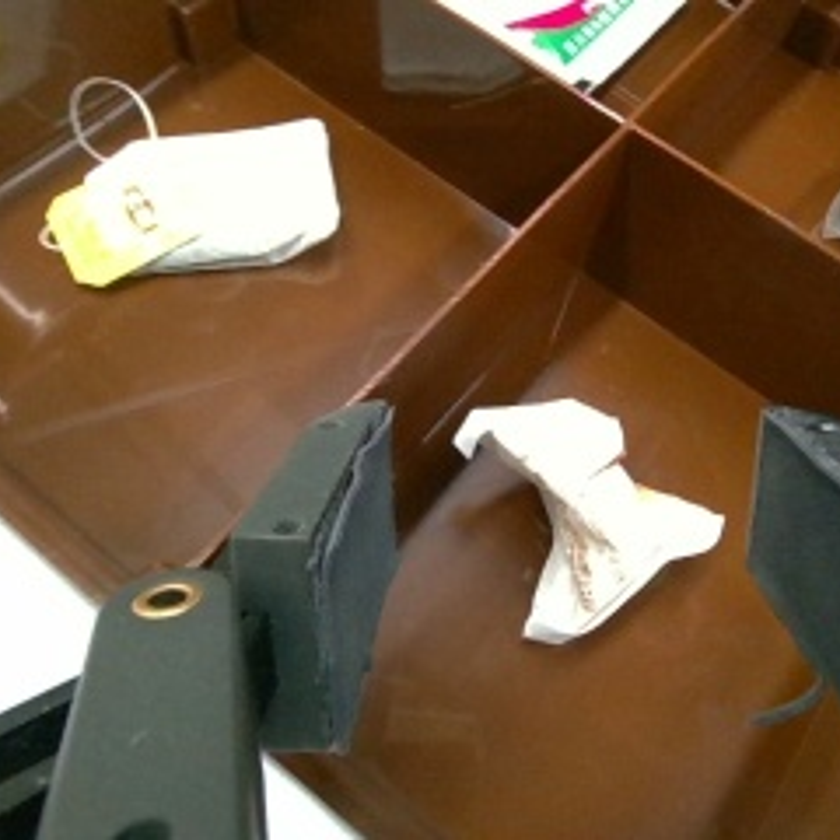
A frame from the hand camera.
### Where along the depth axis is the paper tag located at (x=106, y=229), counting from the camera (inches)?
roughly 6.9 in

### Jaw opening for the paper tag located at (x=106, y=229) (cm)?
roughly 2.2 cm

